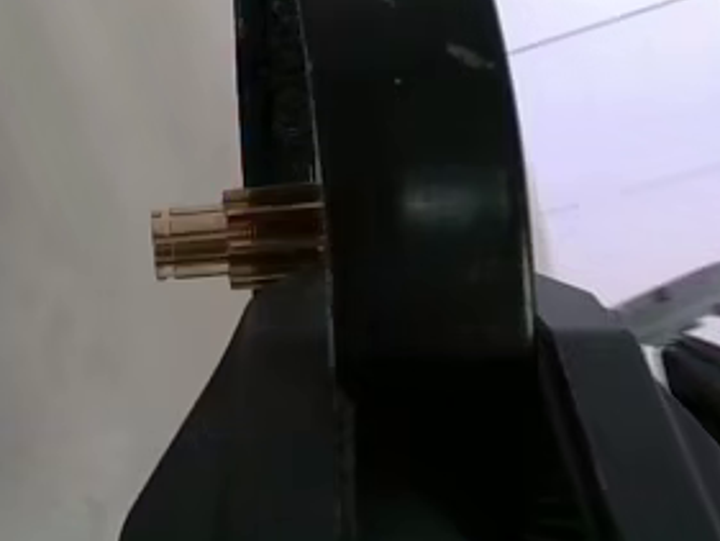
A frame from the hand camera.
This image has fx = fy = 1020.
Estimate the distance that separates the surface at 413,134 and the rotor at 383,78.
=> Approximately 0.2 inches
What distance separates the rotor at 383,78 from the camera?
=> Approximately 2.8 inches
How far does the surface at 221,442 lie from the point of view of this shot?
=> Approximately 2.6 inches
What's the as-the-crow-flies distance from the surface at 221,442 to the surface at 336,247?
=> Approximately 0.6 inches
